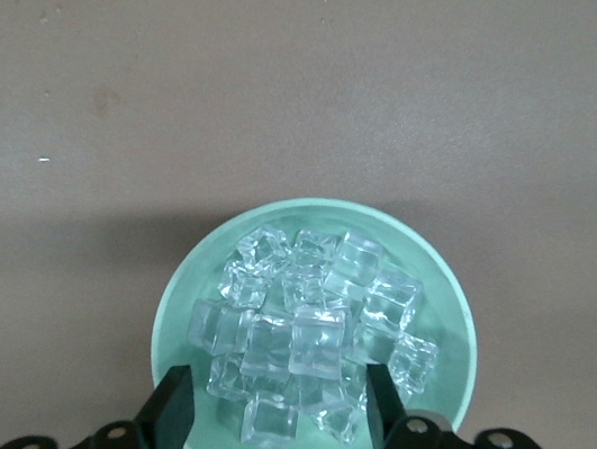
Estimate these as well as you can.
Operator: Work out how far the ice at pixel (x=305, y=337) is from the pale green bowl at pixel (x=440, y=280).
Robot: A straight line from the ice at pixel (x=305, y=337) to the pale green bowl at pixel (x=440, y=280) would be 7.0 cm long.
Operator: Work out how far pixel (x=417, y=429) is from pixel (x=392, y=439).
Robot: A straight line from pixel (x=417, y=429) to pixel (x=392, y=439) would be 0.8 cm long.
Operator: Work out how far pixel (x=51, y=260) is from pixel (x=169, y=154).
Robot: A straight line from pixel (x=51, y=260) to pixel (x=169, y=154) would be 8.6 cm long.
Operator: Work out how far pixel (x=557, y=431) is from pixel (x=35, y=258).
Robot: A straight line from pixel (x=557, y=431) to pixel (x=35, y=258) would be 29.9 cm long.
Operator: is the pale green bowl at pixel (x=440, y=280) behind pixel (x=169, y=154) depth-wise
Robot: no
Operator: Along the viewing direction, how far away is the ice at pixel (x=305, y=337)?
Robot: Seen from the camera, the ice at pixel (x=305, y=337) lies at a depth of 21.0 cm.
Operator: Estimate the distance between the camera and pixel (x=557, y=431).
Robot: The depth at pixel (x=557, y=431) is 23.3 cm.
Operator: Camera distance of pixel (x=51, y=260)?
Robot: The distance between the lens and pixel (x=51, y=260) is 23.4 cm.
